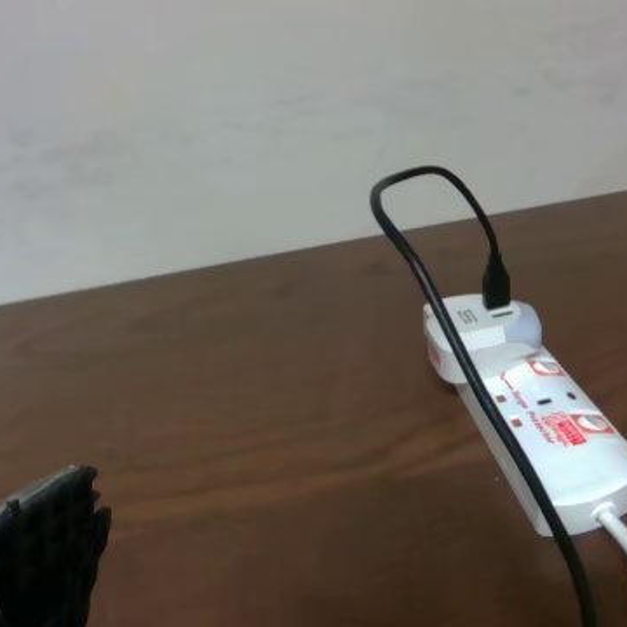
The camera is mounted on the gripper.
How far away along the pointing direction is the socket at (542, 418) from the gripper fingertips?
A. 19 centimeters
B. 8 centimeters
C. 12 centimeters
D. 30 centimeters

A

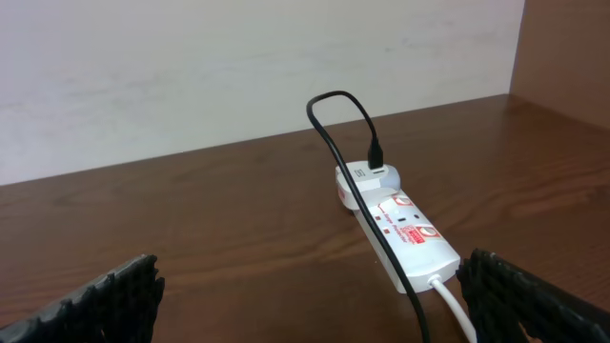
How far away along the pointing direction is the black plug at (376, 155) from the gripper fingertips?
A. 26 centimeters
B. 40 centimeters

A

